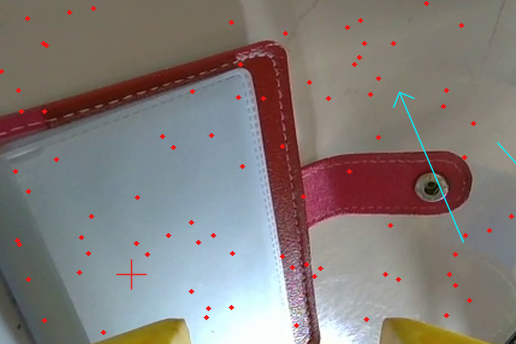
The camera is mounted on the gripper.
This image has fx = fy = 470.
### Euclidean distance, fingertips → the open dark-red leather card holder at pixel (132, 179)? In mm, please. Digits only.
44

